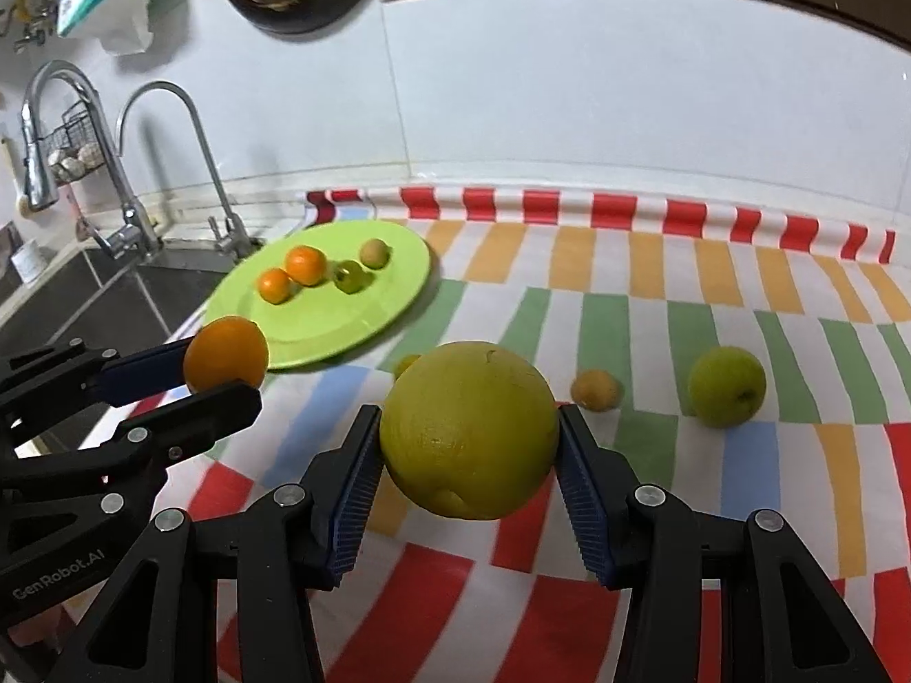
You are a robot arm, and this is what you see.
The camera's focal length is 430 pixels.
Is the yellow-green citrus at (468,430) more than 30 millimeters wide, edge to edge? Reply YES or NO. YES.
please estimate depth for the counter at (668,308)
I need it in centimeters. It's roughly 31.0 centimeters from the lens.
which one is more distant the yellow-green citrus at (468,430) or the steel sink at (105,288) My answer is the steel sink.
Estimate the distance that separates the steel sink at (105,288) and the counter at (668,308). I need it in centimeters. Somewhere around 80.5 centimeters.
